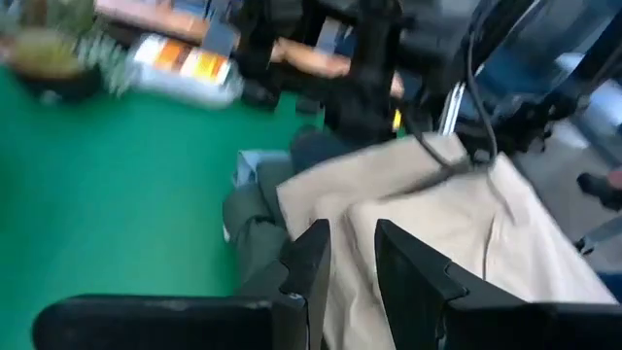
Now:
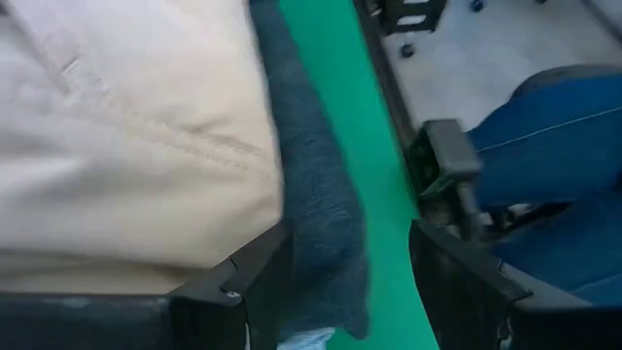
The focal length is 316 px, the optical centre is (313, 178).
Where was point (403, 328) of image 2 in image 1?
out of view
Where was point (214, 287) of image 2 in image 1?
on the gripper
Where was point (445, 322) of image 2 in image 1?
on the gripper
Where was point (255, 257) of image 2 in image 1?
on the gripper
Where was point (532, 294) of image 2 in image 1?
on the gripper
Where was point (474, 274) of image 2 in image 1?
on the gripper
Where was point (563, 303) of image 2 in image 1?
on the gripper
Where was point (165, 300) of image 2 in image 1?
on the gripper
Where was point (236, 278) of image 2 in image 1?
on the gripper
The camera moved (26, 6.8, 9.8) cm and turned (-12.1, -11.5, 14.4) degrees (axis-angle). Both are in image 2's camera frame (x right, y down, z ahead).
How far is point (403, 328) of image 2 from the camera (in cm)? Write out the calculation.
In image 1: out of view, so can't triangulate
Depth: about 20.6 cm
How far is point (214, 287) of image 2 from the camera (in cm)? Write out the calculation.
In image 1: it moves with the camera, so can't triangulate
Depth: about 6.1 cm
